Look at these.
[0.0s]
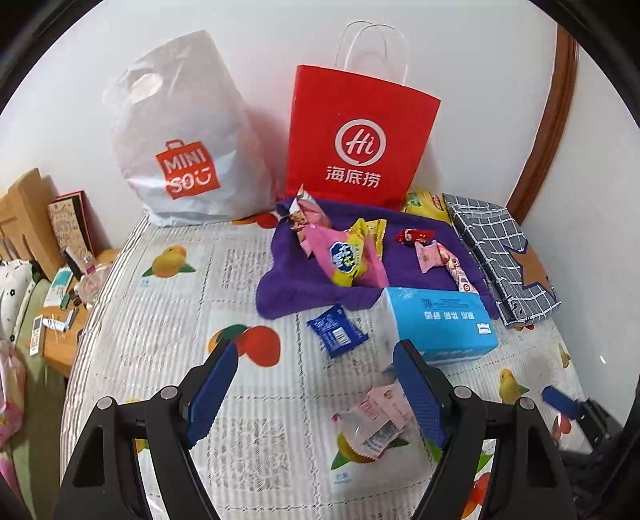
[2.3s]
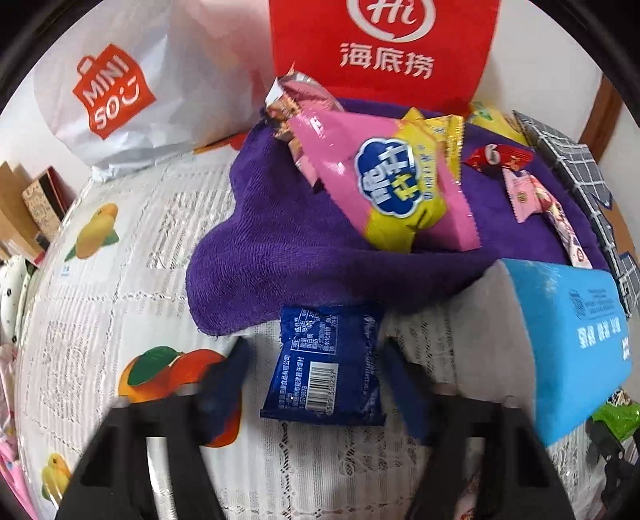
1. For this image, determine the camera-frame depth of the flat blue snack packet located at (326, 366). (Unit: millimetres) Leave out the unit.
111
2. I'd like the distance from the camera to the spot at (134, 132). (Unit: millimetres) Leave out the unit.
163
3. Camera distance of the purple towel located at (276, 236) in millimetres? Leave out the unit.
112
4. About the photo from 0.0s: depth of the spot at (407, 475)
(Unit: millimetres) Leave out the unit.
176
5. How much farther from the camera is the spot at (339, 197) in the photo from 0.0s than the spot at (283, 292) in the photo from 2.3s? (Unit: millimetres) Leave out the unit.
314
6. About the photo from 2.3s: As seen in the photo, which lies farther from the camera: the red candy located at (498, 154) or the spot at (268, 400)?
red candy located at (498, 154)
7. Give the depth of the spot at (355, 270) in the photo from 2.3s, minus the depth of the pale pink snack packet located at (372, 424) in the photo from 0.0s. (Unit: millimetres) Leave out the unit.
-97
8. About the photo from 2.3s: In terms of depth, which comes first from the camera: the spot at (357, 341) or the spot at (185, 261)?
spot at (357, 341)
